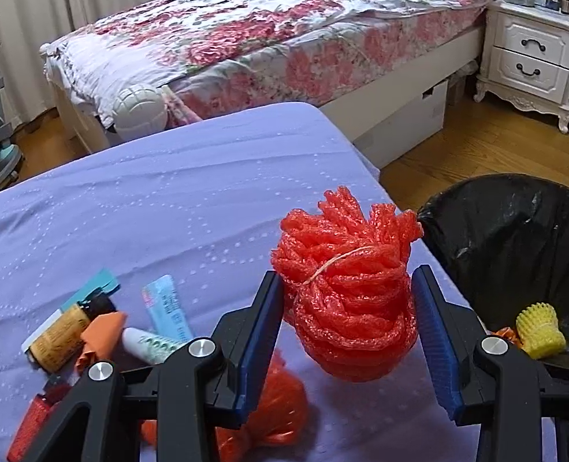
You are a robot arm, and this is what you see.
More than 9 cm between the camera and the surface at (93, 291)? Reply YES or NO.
YES.
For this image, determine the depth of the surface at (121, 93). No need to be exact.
Approx. 49 cm.
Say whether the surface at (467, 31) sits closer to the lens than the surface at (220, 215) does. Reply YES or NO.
NO.
